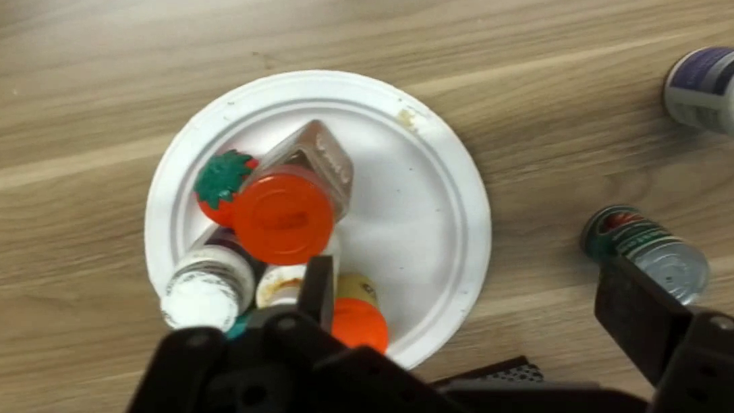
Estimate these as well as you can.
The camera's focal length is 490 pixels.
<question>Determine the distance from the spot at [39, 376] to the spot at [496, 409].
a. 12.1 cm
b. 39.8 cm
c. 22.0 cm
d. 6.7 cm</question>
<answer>b.</answer>
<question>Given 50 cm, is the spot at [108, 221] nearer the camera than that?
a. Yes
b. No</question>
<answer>a.</answer>
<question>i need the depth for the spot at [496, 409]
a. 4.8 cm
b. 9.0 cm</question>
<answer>b.</answer>
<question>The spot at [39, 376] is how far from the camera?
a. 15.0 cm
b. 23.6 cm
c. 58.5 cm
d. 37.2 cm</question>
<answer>d.</answer>
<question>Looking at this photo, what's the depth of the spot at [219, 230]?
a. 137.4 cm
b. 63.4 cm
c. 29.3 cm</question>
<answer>c.</answer>
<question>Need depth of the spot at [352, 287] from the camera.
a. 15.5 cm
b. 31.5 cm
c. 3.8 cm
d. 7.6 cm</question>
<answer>b.</answer>
